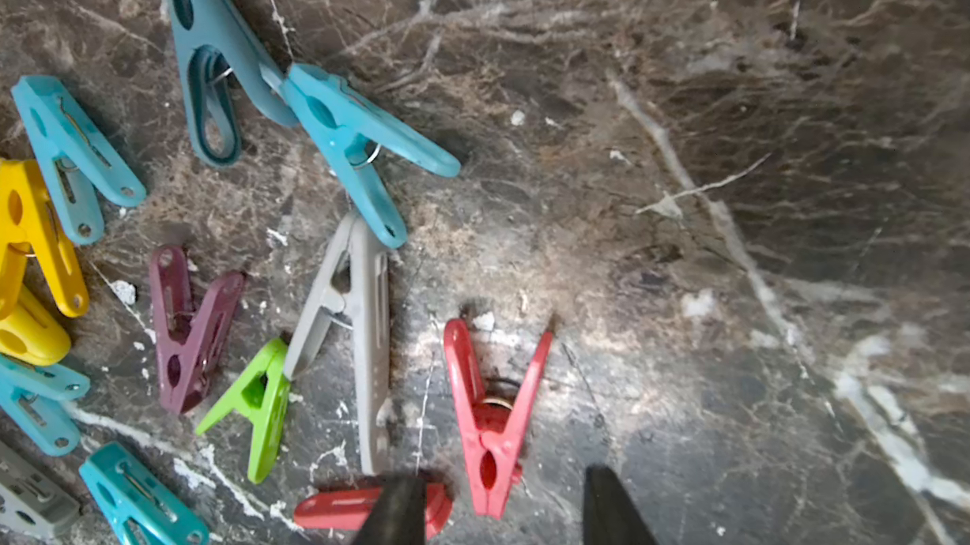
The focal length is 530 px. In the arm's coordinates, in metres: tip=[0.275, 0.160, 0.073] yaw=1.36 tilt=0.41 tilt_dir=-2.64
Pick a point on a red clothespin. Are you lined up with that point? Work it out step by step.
Red clothespin: at (492, 409)
Where the gripper would land: (564, 348)
Gap right in the picture ≈ -0.020 m
Gap up in the picture ≈ -0.020 m
Picture right, in the arm's axes = (cos(yaw), sin(yaw)) = (cos(1.36), sin(1.36)) = (0.209, 0.978)
Picture up, in the arm's axes = (-sin(yaw), cos(yaw)) = (-0.978, 0.209)
Move = gap right · picture right + gap up · picture up = -0.020 · (0.209, 0.978) + (-0.020) · (-0.978, 0.209) = (0.015, -0.024) m
Target = tip + move = (0.275, 0.160) + (0.015, -0.024) = (0.290, 0.136) m
Length of the move = √(0.015² + (-0.024)²) = 0.028 m
Lined up (within 0.02 m)? 0.028 ≥ 0.02, so no
